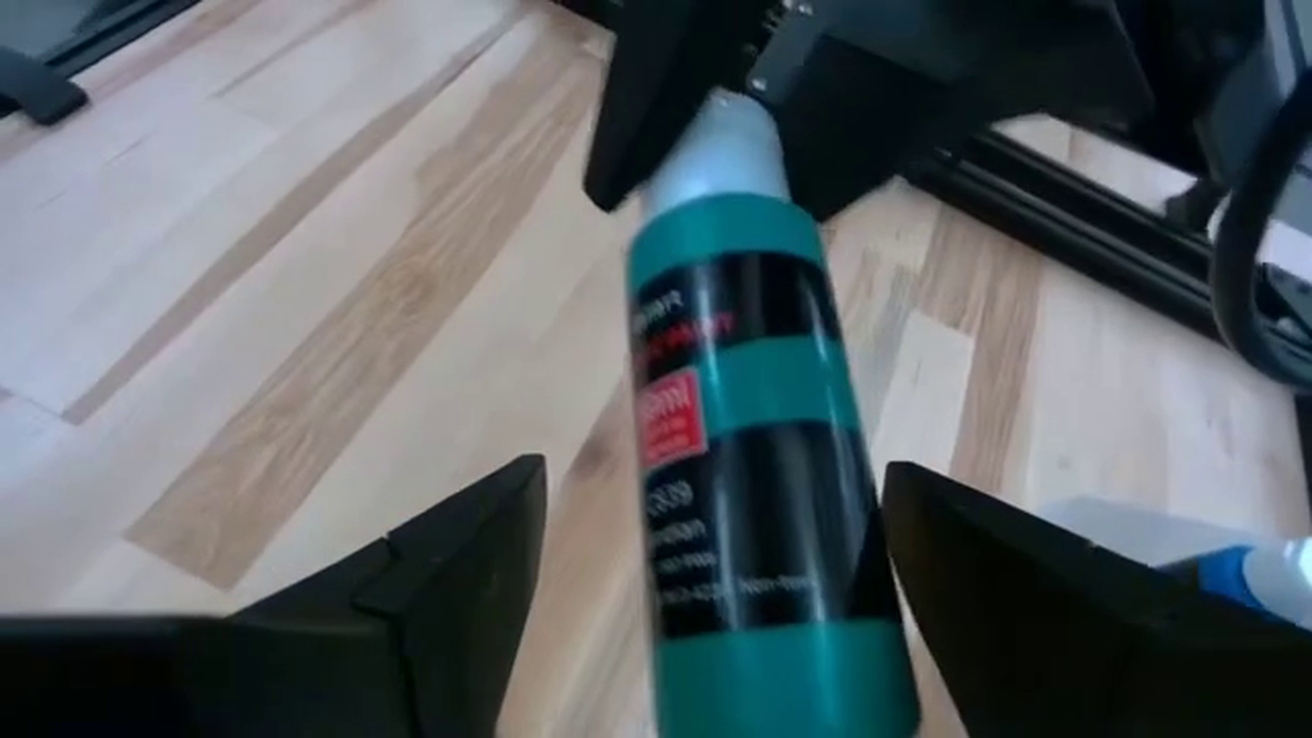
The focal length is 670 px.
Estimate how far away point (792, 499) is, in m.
0.079
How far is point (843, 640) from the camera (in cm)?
7.4
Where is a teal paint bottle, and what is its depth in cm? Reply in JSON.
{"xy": [782, 665], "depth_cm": 7.4}
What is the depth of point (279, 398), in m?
0.285
